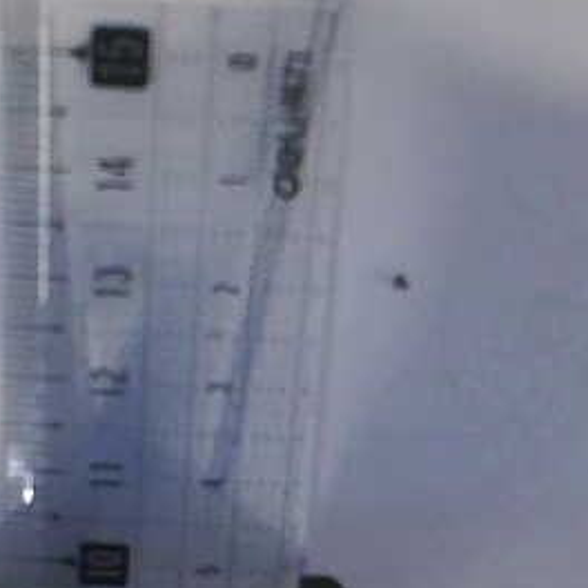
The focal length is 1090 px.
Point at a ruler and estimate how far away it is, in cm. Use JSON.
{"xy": [170, 110], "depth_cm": 9.5}
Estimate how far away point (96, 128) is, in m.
0.096
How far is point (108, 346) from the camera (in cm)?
10.4
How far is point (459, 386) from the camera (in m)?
0.110
